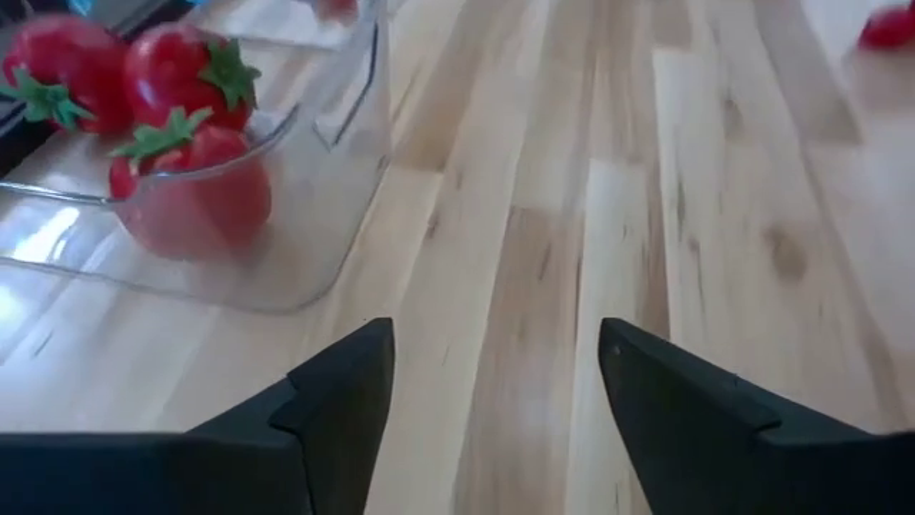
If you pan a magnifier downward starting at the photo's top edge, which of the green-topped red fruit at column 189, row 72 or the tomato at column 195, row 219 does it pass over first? the green-topped red fruit
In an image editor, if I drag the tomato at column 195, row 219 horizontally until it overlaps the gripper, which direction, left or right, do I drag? right
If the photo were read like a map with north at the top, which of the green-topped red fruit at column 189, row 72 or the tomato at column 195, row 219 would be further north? the green-topped red fruit
